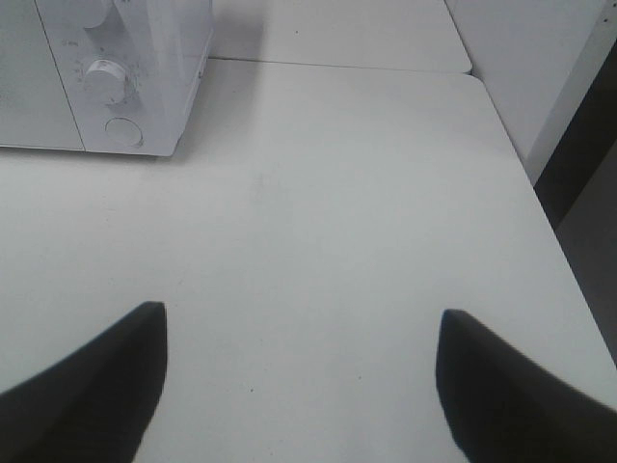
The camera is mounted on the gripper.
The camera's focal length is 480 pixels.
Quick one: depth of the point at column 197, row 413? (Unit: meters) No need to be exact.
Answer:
0.34 meters.
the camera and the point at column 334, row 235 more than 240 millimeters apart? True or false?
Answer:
true
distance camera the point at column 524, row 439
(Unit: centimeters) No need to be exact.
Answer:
Its depth is about 8 centimeters.
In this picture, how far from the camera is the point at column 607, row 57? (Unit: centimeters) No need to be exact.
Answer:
I'd estimate 49 centimeters.
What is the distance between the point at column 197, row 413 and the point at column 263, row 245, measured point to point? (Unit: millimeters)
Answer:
Approximately 160 millimeters.
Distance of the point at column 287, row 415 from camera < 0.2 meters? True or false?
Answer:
false
